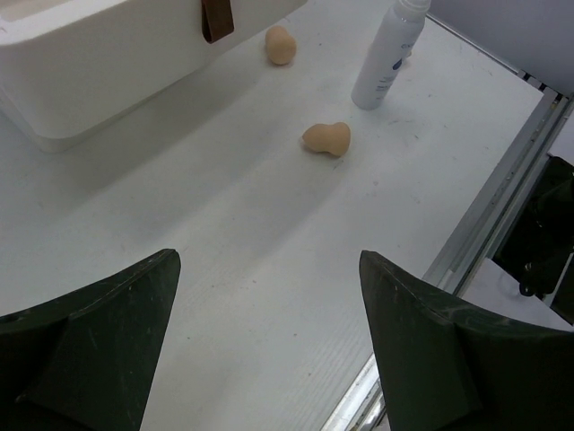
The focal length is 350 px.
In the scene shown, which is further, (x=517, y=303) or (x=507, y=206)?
(x=507, y=206)

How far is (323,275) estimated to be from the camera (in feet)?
1.22

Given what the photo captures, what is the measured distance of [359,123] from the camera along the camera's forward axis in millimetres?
463

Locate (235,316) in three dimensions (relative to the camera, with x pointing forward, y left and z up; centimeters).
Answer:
(34.3, 4.4, -9.5)

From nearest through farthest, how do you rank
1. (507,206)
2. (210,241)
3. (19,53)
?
(19,53)
(210,241)
(507,206)

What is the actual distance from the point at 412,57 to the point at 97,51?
1.556 ft

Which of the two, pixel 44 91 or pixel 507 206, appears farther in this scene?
pixel 507 206

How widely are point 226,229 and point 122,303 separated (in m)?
0.28

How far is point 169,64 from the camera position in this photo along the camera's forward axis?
245mm

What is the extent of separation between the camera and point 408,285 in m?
0.10

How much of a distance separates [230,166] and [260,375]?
226mm

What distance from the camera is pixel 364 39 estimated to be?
532mm

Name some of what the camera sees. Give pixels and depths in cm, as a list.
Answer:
- worktop [233, 233]: 37.6 cm

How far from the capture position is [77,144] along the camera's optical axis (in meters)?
0.39

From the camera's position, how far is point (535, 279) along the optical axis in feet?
1.31

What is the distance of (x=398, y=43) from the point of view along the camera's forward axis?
38.0 centimetres

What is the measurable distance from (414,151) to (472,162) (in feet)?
0.26

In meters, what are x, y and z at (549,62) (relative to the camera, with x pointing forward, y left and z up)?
(0.561, -0.433, 0.252)
